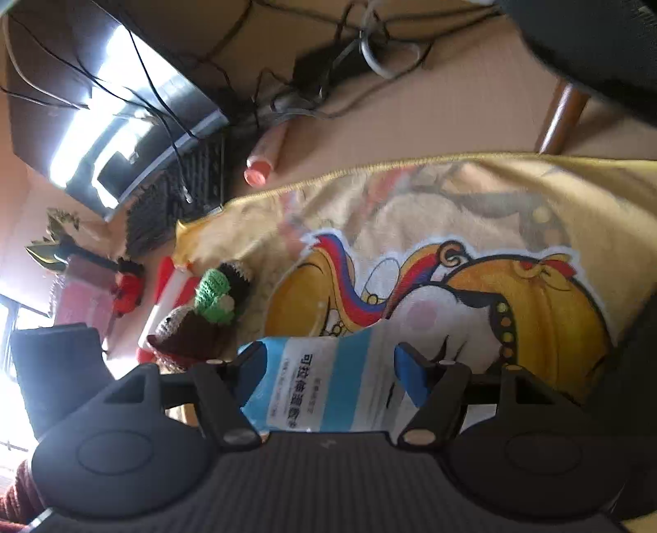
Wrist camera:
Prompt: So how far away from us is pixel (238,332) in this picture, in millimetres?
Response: 278 millimetres.

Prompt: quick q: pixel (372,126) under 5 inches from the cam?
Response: No.

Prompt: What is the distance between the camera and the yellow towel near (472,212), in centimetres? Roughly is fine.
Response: 18 centimetres.

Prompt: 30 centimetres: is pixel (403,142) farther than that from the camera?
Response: No.

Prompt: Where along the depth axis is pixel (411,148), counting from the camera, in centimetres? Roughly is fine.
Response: 23 centimetres.

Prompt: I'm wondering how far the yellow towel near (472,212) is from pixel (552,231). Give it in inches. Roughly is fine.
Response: 2 inches.

